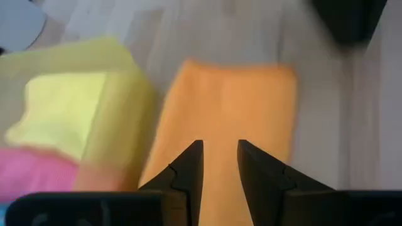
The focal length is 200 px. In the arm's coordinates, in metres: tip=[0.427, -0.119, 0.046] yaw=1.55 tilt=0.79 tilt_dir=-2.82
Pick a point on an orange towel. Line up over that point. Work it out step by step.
Orange towel: at (227, 119)
Going straight down, the gripper lands at: (238, 165)
Offset right in the image: about -0.007 m
Offset up in the image: about 0.037 m
Image right, in the arm's axes = (cos(yaw), sin(yaw)) = (cos(1.55), sin(1.55)) = (0.021, 1.000)
Image up, in the arm's axes = (-sin(yaw), cos(yaw)) = (-1.000, 0.021)
Move = offset right * image right + offset up * image up = -0.007 * (0.021, 1.000) + 0.037 * (-1.000, 0.021) = (-0.037, -0.006) m
New position = tip + move = (0.427, -0.119) + (-0.037, -0.006) = (0.390, -0.125) m
Distance to move = sqrt((-0.037)^2 + (-0.006)^2) = 0.037 m
Lined up before moving (within 0.02 m)? 0.037 >= 0.02, so no
